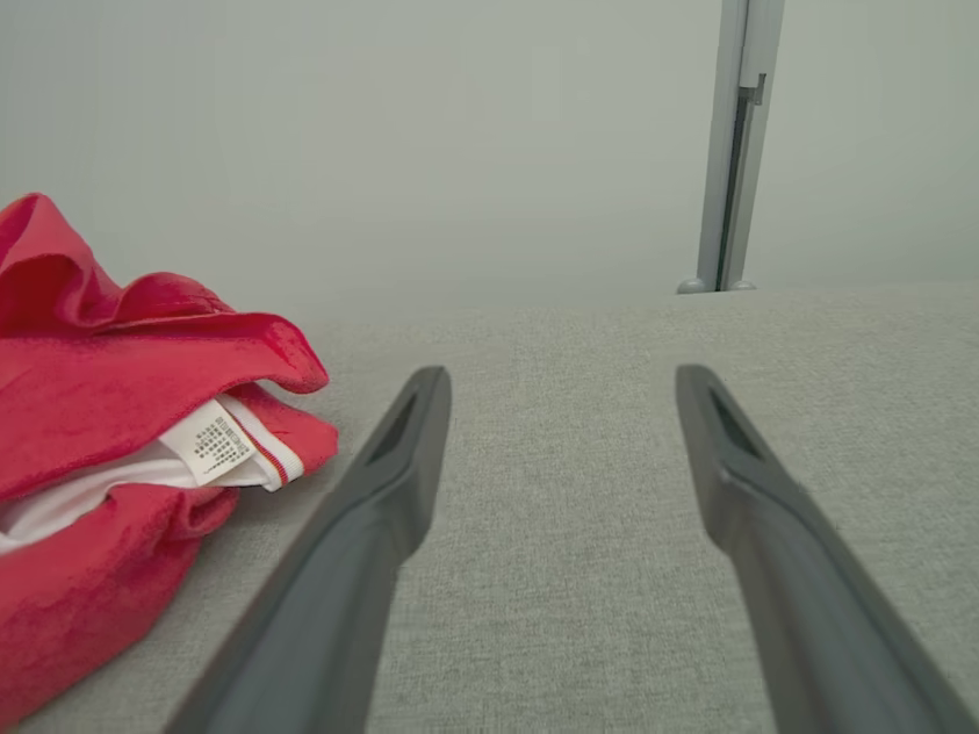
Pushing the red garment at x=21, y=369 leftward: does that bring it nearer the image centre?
no
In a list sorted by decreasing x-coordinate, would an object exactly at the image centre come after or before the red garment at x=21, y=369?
before
